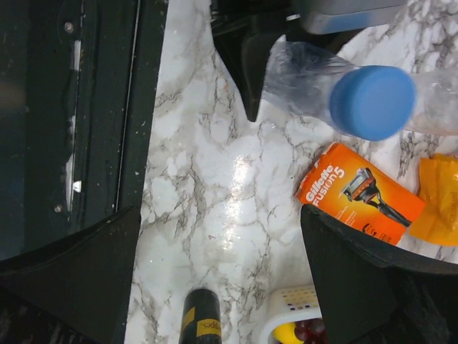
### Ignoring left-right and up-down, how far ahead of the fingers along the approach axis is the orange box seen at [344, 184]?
17 centimetres

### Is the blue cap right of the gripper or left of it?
right

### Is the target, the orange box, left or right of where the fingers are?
right

